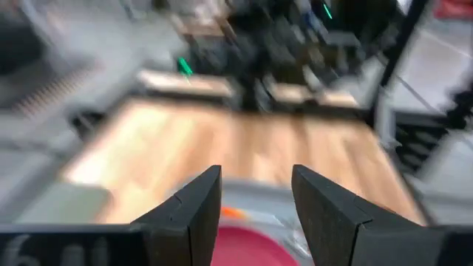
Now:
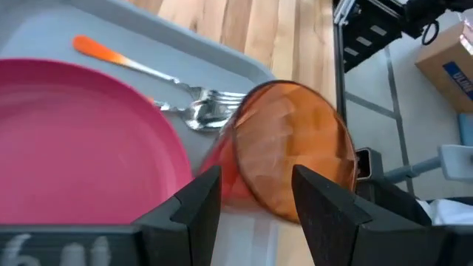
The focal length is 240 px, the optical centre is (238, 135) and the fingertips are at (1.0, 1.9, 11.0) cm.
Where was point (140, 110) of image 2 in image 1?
[264, 245]
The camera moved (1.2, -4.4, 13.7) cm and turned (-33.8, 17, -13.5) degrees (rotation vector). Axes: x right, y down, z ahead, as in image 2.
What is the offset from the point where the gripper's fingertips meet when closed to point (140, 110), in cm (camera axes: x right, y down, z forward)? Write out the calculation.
Same point in image 1: (264, 245)
Lens distortion: small
With the camera's turn undone = (264, 245) rotated by (33.8, -17, 13.5) degrees = (183, 91)
Disparity in x = 183 − 140 = 43 px
Pixels from centre = 183 − 238 = -55 px
Depth = (focal length × move right − pixels from centre × move ahead) / disparity = (240 × 1.2 − (-55) × 13.7) / 43 = (288 − (-753.5)) / 43 = 1041.5 / 43 = 24.2 cm
Right of the camera = (x − centre x) × depth / focal length = (140 − 238) × 24.2 / 240 = -9.9 cm
Down from the camera = (y − centre y) × depth / focal length = (110 − 135) × 24.2 / 240 = -2.5 cm
From the fingertips = (right, down, depth) − fingertips = (-9.9, -2.5, 24.2) − (1.0, 1.9, 11.0) = (-10.9, -4.4, 13.2) cm
Between the fingers? no
